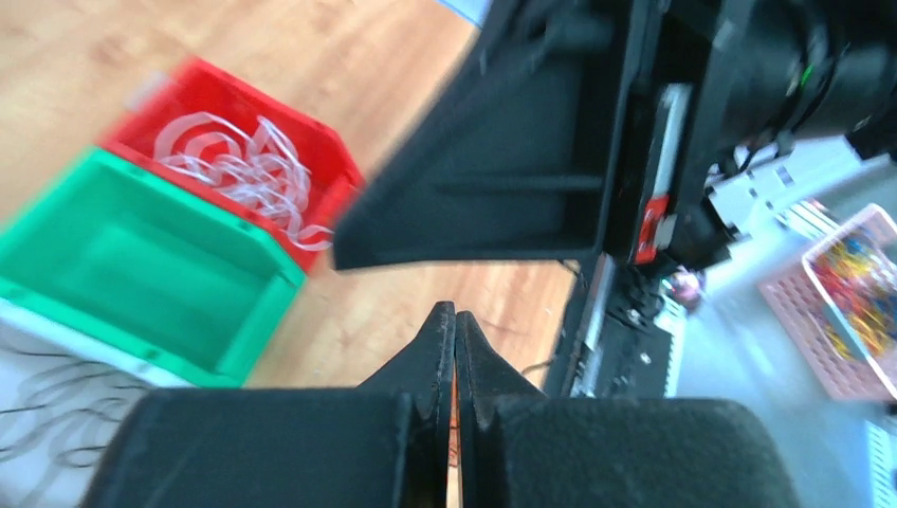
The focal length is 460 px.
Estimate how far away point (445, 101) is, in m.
0.135
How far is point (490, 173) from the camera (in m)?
0.138
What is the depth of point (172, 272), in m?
0.405
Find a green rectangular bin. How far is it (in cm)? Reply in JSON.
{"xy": [132, 261], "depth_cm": 39.6}
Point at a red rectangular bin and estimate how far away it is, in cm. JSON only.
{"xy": [203, 90], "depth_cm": 41.3}
